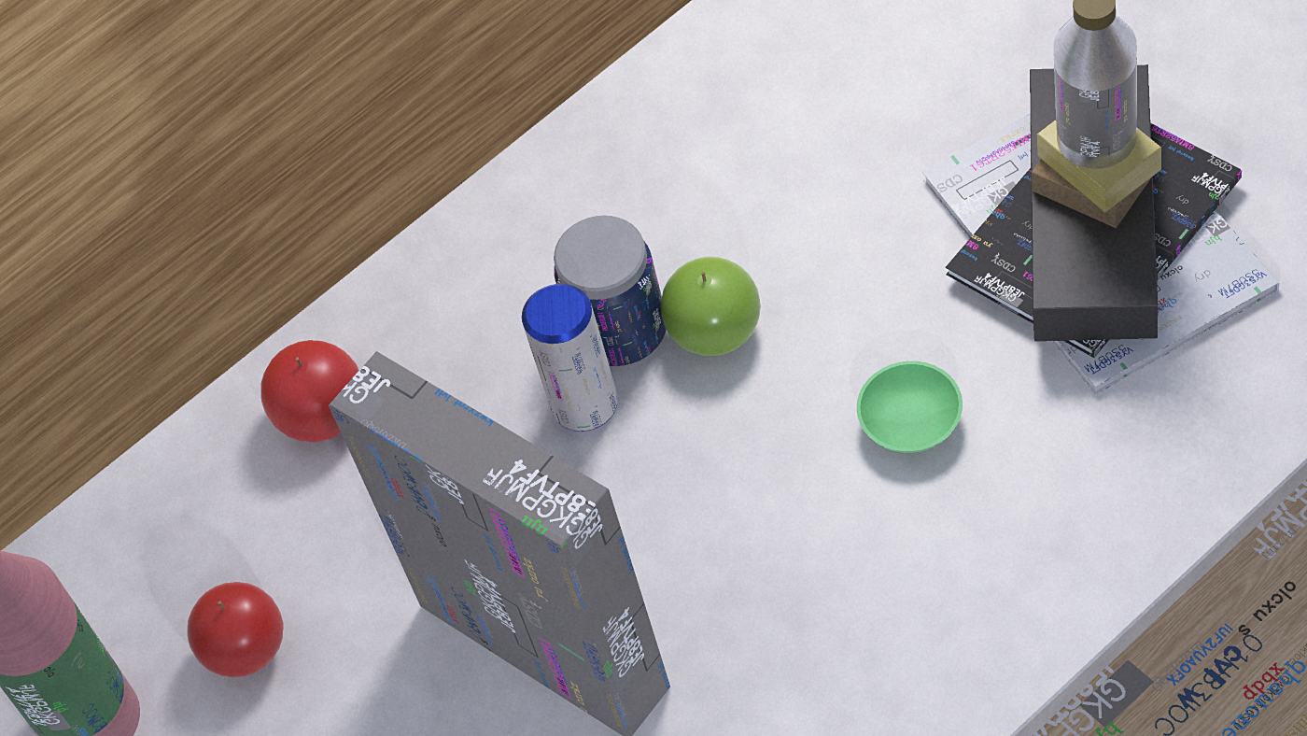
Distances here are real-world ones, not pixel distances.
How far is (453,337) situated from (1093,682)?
1.045 metres

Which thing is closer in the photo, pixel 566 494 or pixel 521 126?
pixel 566 494

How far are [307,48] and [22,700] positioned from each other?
32.42 inches

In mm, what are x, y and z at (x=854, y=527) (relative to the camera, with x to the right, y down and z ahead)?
(150, 119, 2089)

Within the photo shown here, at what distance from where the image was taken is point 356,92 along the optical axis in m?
2.687

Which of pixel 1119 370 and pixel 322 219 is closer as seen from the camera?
pixel 1119 370

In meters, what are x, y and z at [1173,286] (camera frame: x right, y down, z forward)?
(0.400, -0.063, 2.149)

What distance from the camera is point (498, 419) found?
2.186m

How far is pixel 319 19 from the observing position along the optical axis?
8.484ft

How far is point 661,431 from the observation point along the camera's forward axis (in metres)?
2.158

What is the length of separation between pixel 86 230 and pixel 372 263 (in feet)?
1.257

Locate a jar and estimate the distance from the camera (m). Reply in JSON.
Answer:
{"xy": [614, 284], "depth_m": 2.107}

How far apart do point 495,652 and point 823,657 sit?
24.4 cm

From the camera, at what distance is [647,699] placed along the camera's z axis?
2013mm

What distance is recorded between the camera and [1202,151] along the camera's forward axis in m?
2.199

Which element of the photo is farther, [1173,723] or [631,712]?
[1173,723]

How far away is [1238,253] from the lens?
215.6 cm

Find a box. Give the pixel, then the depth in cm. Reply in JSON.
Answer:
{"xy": [505, 543], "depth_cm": 184.7}

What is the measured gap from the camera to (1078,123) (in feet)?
6.701
